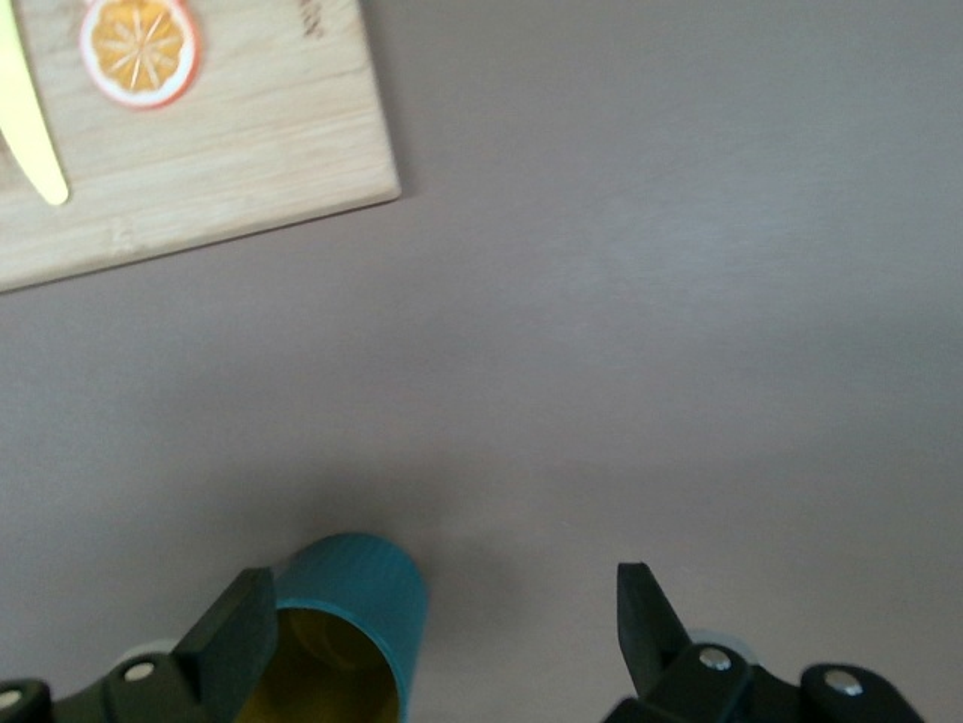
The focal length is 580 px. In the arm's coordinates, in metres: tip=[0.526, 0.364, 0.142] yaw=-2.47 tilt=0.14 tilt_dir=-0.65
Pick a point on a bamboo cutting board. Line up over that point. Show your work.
Bamboo cutting board: at (276, 139)
Where the gripper would land: (472, 484)
Offset right in the picture ≈ -0.093 m
Offset up in the picture ≈ 0.176 m
Picture right, in the arm's axes = (cos(yaw), sin(yaw)) = (cos(-2.47), sin(-2.47)) = (-0.783, -0.622)
Picture up, in the arm's axes = (-sin(yaw), cos(yaw)) = (0.622, -0.783)
Move = offset right * picture right + offset up * picture up = -0.093 * (-0.783, -0.622) + 0.176 * (0.622, -0.783) = (0.182, -0.080) m
Goal = tip + move = (0.526, 0.364) + (0.182, -0.080) = (0.708, 0.284) m
Distance to move = sqrt(0.182^2 + (-0.080)^2) = 0.199 m
Lined up already (within 0.02 m)? 0.199 >= 0.02, so no
